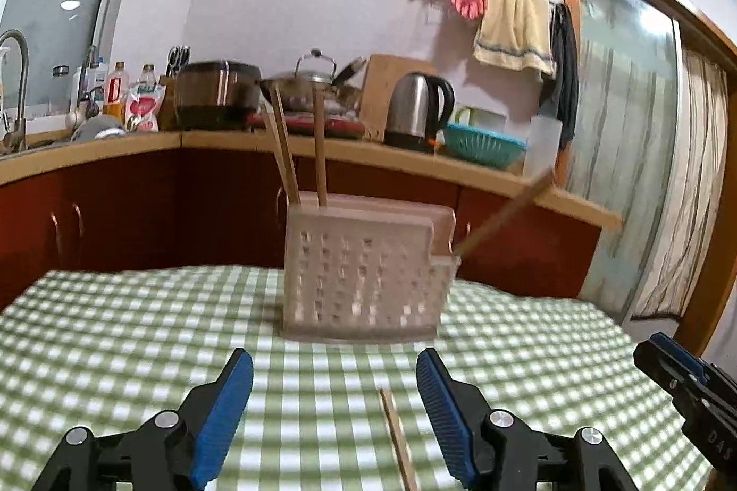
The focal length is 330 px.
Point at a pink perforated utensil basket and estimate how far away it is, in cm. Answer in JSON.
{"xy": [369, 267], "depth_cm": 30.8}
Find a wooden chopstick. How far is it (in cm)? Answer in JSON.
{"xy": [286, 169], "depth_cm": 26.3}
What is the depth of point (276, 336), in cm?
34.6
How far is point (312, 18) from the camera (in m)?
1.023
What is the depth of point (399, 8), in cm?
92.8
